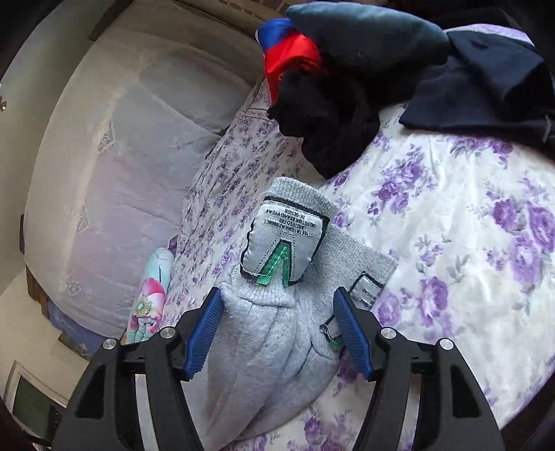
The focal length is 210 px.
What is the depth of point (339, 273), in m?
0.12
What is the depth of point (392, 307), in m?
0.09
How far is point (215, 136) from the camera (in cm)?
77.9
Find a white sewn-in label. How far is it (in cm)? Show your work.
Position in the image: (286, 233)
Edge pixels: (263, 284), (297, 207)
Apparent span = √((297 − 263)² + (284 − 207)²) = 84 px
Actual span ≈ 4.6 cm
Distance = focal length × actual span / apparent span = 210 × 4.6 / 84 = 11.5 cm
